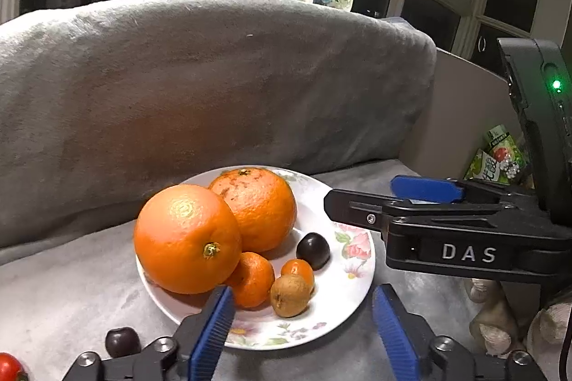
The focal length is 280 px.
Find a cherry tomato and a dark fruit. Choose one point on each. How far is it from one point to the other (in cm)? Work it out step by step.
Cherry tomato: pixel (295, 266), depth ~ 19.4 cm
Dark fruit: pixel (313, 247), depth ~ 21.1 cm
Gap across the image ~ 1.7 cm
Depth gap = 21.1 - 19.4 = 1.7 cm
Distance = sqrt(gap across the image**2 + depth gap**2) = sqrt(1.7**2 + 1.7**2) = 2.4 cm
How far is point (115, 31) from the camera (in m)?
0.128
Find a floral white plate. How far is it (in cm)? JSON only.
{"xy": [343, 280], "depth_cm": 19.7}
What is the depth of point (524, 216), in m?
0.089
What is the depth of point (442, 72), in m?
0.353
